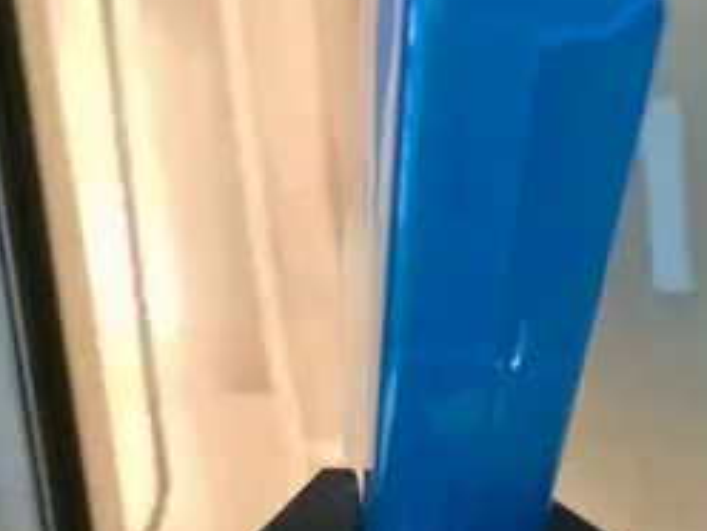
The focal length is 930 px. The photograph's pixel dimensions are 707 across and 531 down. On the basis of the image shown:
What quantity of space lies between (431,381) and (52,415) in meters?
0.399

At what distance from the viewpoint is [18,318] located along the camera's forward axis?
16.64 inches

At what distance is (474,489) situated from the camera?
67mm

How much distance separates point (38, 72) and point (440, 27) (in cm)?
39.7

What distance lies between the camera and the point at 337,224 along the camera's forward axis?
0.972 ft

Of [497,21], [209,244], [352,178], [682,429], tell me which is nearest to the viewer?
[497,21]

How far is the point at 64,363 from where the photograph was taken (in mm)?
423

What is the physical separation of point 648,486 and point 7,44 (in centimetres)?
34.4

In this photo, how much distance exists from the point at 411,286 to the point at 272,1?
0.265 meters

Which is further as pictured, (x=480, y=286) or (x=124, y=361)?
(x=124, y=361)

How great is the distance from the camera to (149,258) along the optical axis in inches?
14.57

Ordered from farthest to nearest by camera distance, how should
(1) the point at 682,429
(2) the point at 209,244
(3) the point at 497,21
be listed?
(2) the point at 209,244 > (1) the point at 682,429 > (3) the point at 497,21

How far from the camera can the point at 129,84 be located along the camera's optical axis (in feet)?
1.210

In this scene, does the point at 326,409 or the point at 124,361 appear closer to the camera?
the point at 326,409

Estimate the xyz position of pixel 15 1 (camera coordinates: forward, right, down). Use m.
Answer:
(0.423, -0.155, -0.121)

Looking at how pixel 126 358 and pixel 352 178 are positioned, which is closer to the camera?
pixel 352 178

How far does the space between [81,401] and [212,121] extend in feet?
0.519

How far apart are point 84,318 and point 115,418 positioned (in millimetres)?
47

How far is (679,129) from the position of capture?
218 millimetres

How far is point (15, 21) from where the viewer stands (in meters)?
0.425

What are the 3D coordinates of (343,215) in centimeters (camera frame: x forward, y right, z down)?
(29.4, -0.4, -1.5)

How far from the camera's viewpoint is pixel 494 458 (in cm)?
6.6

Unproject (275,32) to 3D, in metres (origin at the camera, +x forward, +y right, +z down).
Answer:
(0.309, -0.026, -0.076)
